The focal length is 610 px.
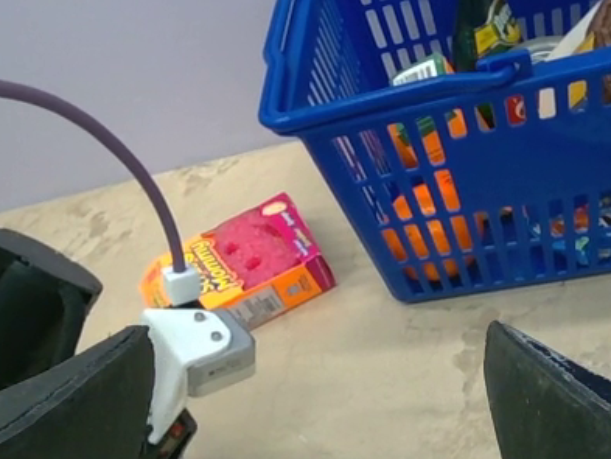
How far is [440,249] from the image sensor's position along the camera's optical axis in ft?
1.414

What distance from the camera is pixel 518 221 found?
1.313 ft

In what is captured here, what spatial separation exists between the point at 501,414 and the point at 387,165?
26.9 cm

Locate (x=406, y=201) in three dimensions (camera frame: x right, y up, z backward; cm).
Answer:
(6.5, 1.8, -39.3)

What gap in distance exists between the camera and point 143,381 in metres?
0.142

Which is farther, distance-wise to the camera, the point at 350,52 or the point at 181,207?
the point at 181,207

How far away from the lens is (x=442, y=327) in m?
0.458

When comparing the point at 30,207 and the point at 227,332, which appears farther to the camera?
the point at 30,207

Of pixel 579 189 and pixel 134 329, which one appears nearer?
pixel 134 329

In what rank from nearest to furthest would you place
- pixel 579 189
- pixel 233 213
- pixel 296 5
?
1. pixel 579 189
2. pixel 296 5
3. pixel 233 213

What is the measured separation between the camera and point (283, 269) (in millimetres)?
504

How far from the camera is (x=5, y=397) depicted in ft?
0.319

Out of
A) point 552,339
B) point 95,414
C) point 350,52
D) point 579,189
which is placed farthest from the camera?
point 350,52

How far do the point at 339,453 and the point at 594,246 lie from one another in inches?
8.94

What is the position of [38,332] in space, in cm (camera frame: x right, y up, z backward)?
(-11.9, -4.6, -27.2)

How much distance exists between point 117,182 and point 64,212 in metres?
0.075

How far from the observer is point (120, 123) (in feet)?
2.375

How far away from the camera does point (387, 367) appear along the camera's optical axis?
450 mm

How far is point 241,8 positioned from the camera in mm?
617

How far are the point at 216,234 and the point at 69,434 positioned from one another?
0.470 metres

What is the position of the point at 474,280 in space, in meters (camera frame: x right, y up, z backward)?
(0.128, -0.039, -0.458)

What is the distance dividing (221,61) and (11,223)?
0.368 m

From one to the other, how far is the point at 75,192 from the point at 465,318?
0.554 metres
